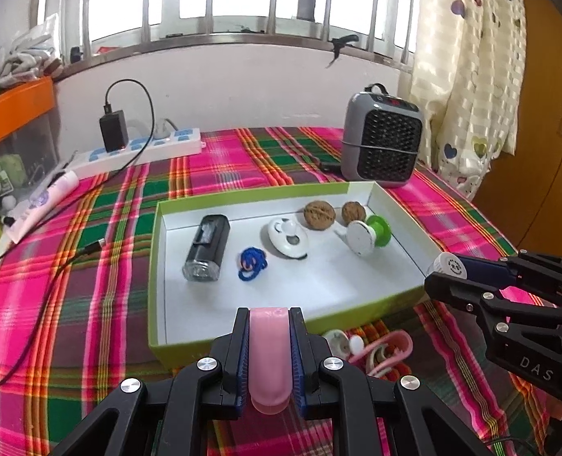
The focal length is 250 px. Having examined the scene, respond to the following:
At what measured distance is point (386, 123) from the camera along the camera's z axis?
0.277 metres

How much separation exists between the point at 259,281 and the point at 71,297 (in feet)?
0.569

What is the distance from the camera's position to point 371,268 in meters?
0.219

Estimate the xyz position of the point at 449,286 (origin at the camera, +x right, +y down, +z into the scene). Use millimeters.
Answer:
(103, 33, 125)

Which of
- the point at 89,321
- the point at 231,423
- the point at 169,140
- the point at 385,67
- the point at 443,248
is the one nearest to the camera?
the point at 231,423

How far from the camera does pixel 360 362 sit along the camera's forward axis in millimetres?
148

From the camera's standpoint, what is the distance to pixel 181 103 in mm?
476

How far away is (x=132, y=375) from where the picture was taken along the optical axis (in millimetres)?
124

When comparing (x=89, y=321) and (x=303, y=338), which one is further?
(x=89, y=321)

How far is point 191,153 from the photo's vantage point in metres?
0.381

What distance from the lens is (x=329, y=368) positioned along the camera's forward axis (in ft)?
0.239

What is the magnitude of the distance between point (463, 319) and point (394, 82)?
26.76 inches

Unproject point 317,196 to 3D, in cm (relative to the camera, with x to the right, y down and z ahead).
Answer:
(3.9, -3.3, 26.6)

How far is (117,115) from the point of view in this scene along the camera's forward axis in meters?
0.312

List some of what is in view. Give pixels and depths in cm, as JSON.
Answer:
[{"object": "black flashlight", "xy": [207, 247], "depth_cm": 19.2}, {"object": "green spool", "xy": [368, 235], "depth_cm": 21.2}, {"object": "pink clip", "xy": [269, 356], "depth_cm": 9.6}, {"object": "green box", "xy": [358, 316], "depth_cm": 15.5}]

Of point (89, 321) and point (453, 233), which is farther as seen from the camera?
point (453, 233)

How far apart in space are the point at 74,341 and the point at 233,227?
7.14 inches

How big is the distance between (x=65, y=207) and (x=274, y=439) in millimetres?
368
